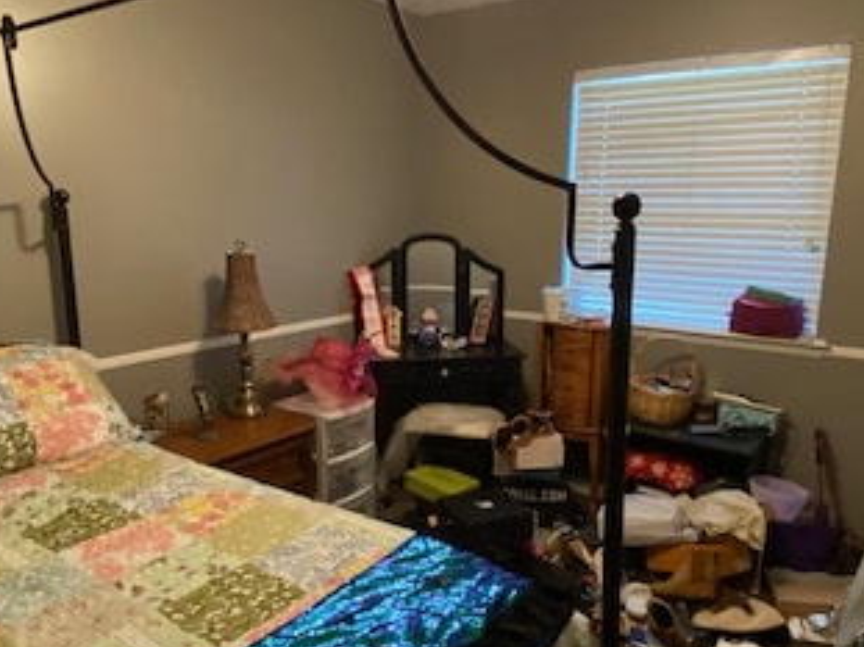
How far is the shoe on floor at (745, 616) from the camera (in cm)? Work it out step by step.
Endpoints: (692, 618), (786, 622)
Physical size ≈ 32.2 cm
Size in the image = √((786 − 692)² + (622 − 618)²) = 94 px
Focal length ≈ 730 px
Depth = focal length × physical size / size in the image = 730 × 32.2 / 94 = 250.1 cm
